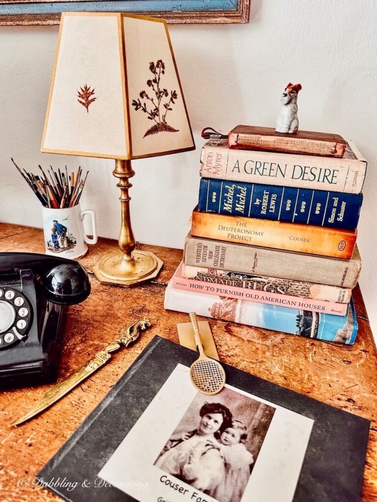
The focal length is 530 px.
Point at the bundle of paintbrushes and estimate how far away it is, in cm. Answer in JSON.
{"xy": [56, 187], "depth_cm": 88.2}
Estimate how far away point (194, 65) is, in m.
0.855
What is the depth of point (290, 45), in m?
0.805
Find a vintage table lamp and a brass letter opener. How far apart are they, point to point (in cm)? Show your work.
Vintage table lamp: at (117, 112), depth: about 69.5 cm
Brass letter opener: at (86, 369), depth: about 66.3 cm
Offset across the image: about 33.3 cm
Depth offset = 69.5 - 66.3 = 3.2 cm
Distance = sqrt(offset across the image^2 + depth offset^2) = sqrt(33.3^2 + 3.2^2) = 33.5 cm
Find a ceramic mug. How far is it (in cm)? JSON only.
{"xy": [67, 231], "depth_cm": 88.9}
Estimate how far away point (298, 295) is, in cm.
73.1
